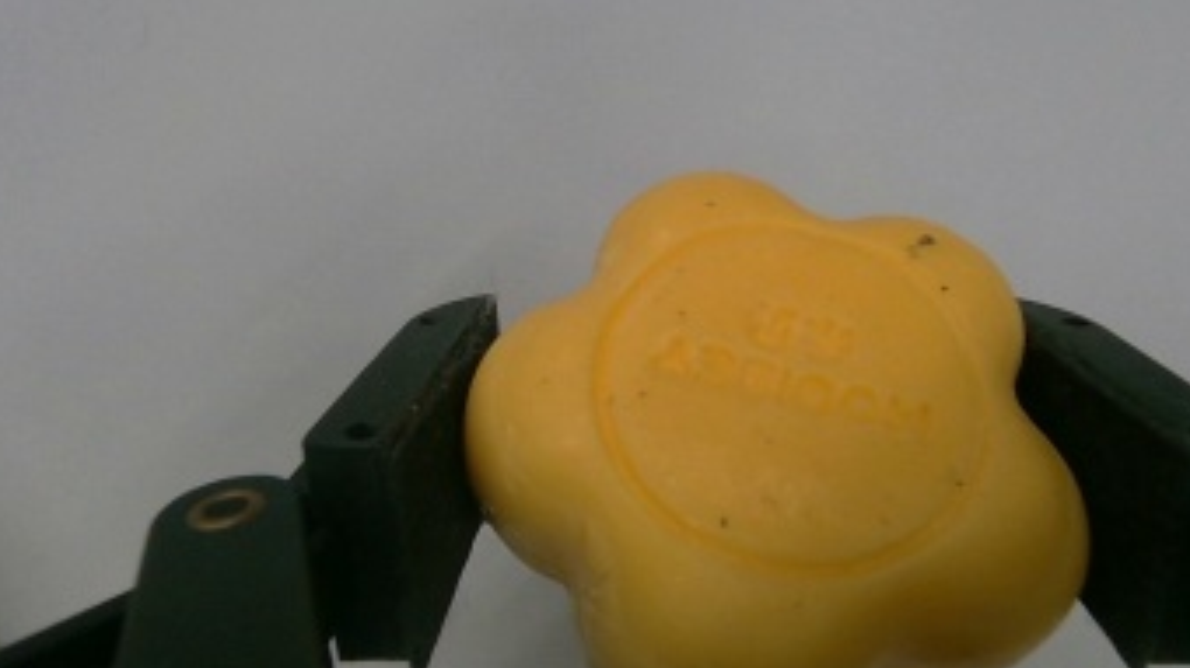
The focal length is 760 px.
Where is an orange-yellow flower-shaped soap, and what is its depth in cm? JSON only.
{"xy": [761, 456], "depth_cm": 6.7}
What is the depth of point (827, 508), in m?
0.065
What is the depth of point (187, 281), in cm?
15.7
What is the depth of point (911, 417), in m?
0.069
